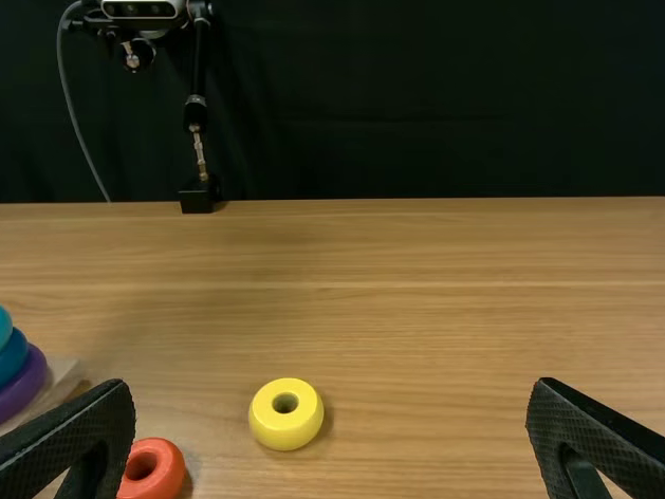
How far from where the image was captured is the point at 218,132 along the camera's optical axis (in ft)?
2.342

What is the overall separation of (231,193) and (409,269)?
1.439ft

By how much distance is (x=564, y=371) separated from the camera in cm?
31.2

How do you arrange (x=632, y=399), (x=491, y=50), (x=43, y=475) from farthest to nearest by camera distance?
1. (x=491, y=50)
2. (x=632, y=399)
3. (x=43, y=475)

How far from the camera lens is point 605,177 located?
0.697 meters

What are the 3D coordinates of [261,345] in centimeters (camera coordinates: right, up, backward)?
(-6.0, -8.1, -34.7)

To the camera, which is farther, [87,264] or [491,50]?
[491,50]

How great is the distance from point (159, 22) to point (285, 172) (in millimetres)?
330

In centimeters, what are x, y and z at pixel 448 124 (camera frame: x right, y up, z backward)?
(19.0, 20.5, -67.5)

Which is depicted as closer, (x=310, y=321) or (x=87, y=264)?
(x=310, y=321)

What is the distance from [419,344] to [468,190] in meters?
0.455

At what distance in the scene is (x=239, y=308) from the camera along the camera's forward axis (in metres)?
0.394

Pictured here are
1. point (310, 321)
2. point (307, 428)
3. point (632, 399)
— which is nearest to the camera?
point (307, 428)

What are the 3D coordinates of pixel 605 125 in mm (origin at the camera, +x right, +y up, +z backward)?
(437, 199, -658)

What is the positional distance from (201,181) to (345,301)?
343mm

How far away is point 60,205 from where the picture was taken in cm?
64.2

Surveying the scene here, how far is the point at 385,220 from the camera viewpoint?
1.821 ft

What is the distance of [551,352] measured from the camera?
1.082ft

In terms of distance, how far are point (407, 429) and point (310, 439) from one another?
65 millimetres

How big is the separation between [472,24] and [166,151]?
537 millimetres

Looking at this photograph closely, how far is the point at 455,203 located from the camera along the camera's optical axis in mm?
600

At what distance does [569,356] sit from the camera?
326 mm

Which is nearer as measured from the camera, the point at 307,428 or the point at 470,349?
the point at 307,428
